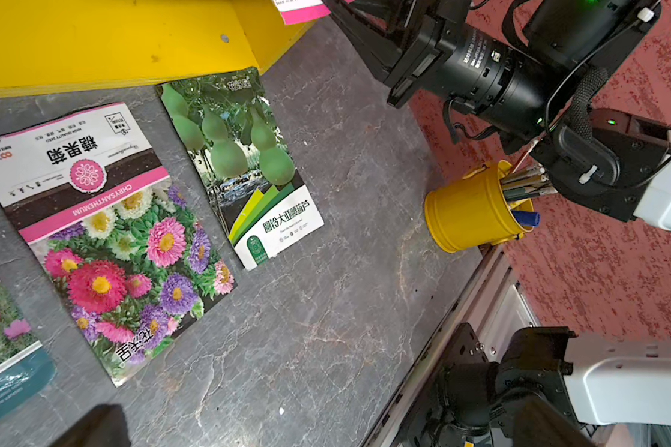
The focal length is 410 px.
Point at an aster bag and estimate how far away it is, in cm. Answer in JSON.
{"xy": [89, 195], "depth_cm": 29.3}
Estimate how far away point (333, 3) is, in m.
0.311
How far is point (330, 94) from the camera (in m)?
0.533
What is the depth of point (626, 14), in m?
0.267
